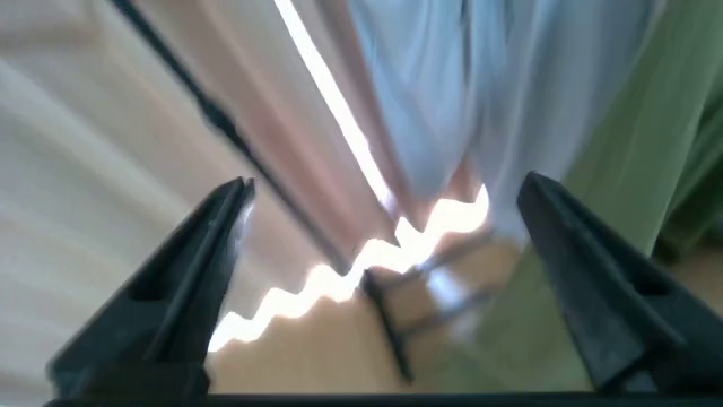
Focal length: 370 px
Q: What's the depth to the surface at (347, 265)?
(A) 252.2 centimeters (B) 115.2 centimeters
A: (B)
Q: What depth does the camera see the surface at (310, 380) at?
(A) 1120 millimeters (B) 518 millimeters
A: (A)
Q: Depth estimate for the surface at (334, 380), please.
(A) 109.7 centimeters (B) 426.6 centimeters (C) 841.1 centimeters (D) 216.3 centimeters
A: (A)
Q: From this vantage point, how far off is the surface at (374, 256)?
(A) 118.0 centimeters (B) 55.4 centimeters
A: (A)
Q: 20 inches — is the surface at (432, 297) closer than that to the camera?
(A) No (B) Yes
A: (A)
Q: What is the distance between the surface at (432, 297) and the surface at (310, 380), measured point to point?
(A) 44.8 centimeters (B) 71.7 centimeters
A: (A)
